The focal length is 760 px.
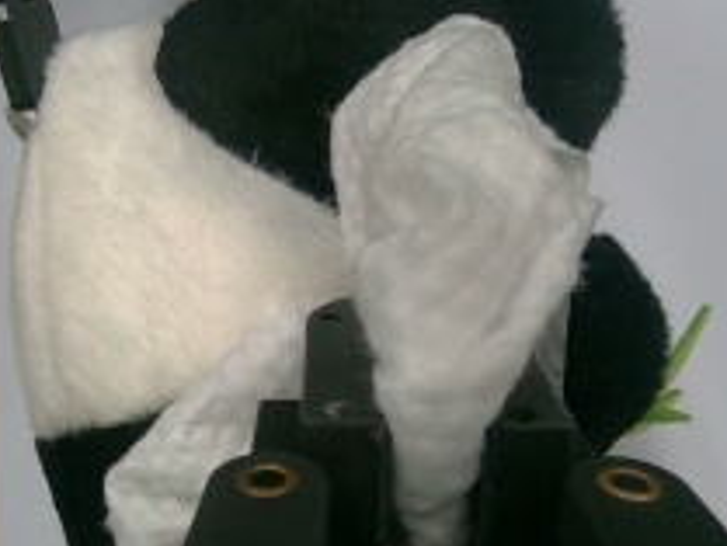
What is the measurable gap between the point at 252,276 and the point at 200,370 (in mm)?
21

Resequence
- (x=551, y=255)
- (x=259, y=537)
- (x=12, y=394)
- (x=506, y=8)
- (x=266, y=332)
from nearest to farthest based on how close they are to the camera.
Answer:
(x=259, y=537), (x=551, y=255), (x=266, y=332), (x=506, y=8), (x=12, y=394)

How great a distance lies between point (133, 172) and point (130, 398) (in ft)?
0.13

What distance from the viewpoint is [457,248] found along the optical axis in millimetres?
81

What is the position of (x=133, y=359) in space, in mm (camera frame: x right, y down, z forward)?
(-40, 15, 130)

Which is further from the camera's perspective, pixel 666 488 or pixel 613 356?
pixel 613 356

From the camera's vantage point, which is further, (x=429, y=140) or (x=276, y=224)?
(x=276, y=224)

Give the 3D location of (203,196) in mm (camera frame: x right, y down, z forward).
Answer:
(-28, -13, 132)

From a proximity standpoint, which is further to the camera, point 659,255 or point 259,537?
point 659,255

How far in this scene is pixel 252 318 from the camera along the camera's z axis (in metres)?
0.12

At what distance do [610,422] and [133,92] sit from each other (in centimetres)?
10.3

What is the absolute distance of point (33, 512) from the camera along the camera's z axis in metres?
0.23

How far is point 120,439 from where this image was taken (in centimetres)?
13.1

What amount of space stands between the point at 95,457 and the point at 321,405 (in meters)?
0.07

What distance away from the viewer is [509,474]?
7.6 cm

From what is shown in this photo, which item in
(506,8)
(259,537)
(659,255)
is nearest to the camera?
(259,537)

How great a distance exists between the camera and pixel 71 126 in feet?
0.43

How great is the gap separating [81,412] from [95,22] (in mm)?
245

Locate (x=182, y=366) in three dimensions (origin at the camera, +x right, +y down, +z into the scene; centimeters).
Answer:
(-3.1, 1.6, 12.8)

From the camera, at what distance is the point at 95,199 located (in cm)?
13.0

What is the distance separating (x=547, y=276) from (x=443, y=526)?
3.0cm

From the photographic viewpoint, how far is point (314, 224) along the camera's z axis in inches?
5.27

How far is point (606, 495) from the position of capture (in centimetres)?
6.9
